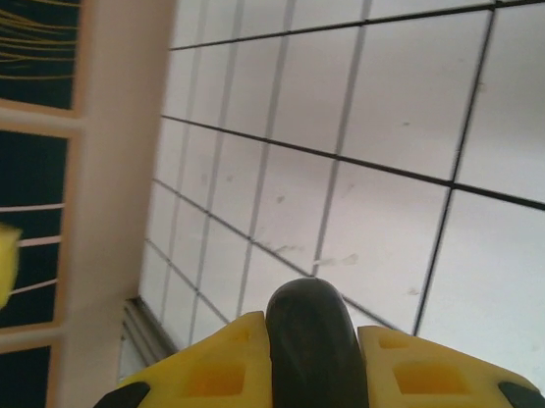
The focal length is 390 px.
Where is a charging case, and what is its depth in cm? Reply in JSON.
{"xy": [312, 362], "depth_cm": 7.3}
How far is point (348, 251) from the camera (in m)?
0.286
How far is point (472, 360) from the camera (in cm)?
6.9
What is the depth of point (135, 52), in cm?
62.3
